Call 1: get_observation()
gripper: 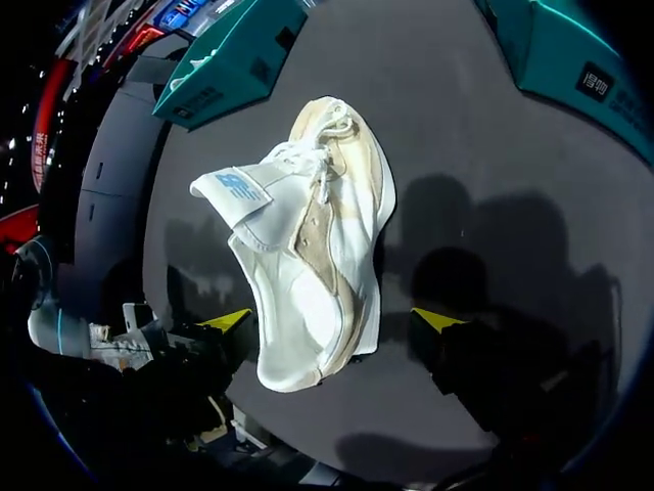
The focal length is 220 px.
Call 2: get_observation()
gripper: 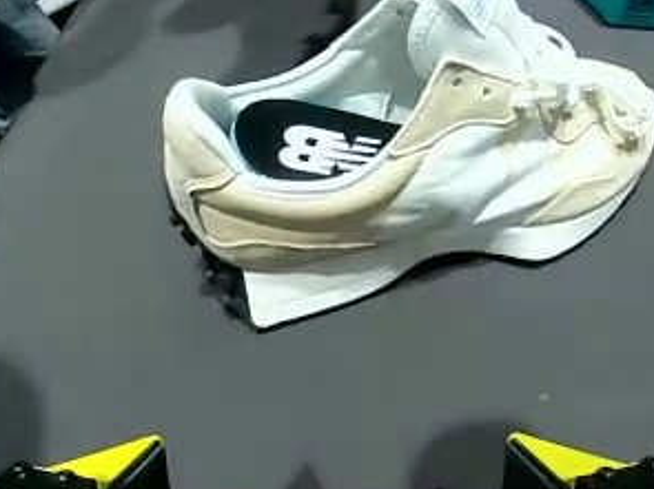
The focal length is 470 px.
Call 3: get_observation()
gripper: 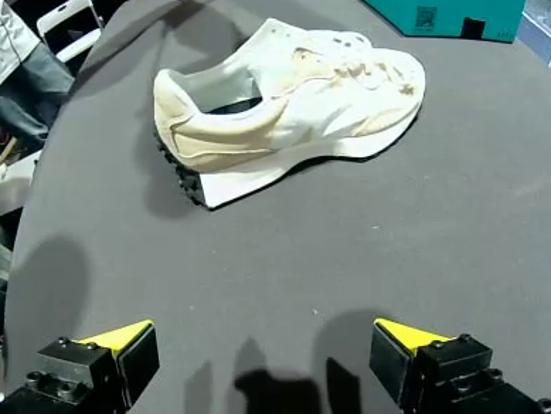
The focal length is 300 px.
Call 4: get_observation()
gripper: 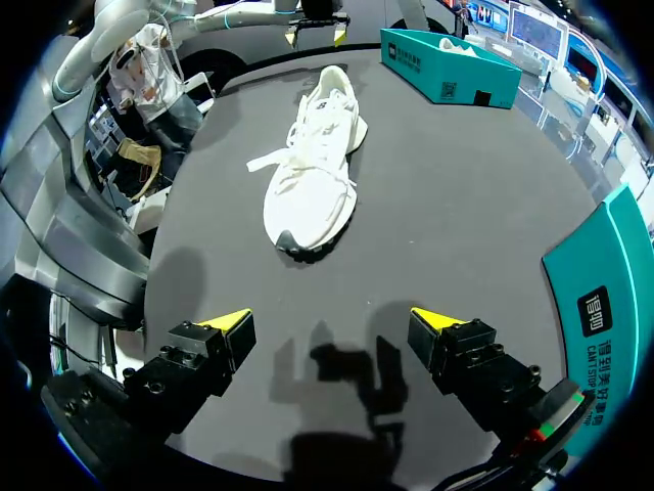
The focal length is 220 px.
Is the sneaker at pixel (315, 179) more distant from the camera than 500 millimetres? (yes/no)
no
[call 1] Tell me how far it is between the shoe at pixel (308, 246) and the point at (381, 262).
109 millimetres
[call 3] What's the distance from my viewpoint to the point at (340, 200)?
266 millimetres
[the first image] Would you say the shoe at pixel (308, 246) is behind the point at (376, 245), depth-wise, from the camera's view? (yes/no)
no
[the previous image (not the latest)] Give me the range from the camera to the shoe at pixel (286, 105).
221 millimetres
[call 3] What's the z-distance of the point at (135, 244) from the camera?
263 millimetres
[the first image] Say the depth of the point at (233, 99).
338 millimetres
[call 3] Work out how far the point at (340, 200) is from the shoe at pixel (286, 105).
98 millimetres
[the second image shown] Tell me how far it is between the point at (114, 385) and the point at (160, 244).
94 millimetres
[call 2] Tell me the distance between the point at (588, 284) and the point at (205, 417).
216 millimetres
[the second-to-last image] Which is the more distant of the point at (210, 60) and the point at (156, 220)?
the point at (210, 60)
